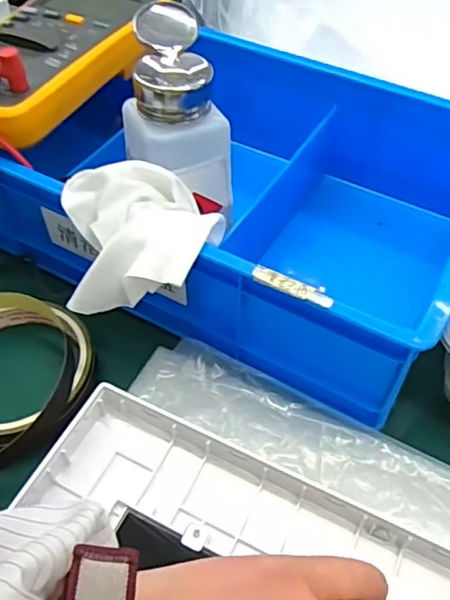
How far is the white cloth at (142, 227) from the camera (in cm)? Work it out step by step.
Endpoints: (70, 220), (225, 220)
Real span ≈ 7.8 cm
Apparent span = 225 − 70 = 155 px
Focal length ≈ 570 px
Depth = focal length × real span / apparent span = 570 × 7.8 / 155 = 28.7 cm
